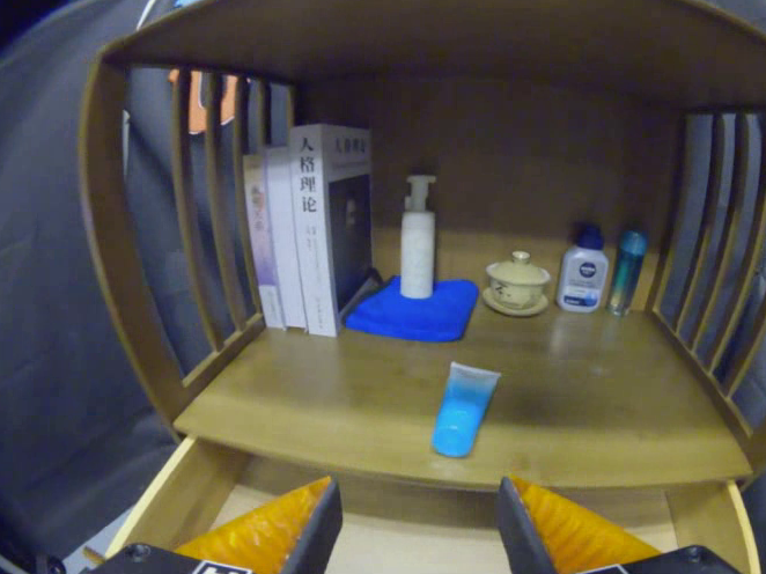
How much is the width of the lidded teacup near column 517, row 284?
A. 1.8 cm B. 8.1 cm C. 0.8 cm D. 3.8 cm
B. 8.1 cm
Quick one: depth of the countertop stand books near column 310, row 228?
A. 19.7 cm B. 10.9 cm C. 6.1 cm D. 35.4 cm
D. 35.4 cm
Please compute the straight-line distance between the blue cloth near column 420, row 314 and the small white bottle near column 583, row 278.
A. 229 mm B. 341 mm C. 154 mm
A. 229 mm
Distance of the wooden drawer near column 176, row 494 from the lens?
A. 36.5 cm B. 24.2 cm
B. 24.2 cm
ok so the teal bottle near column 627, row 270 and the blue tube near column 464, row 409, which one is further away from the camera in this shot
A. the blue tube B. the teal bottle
B. the teal bottle
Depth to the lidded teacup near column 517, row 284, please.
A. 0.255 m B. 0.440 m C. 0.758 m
B. 0.440 m
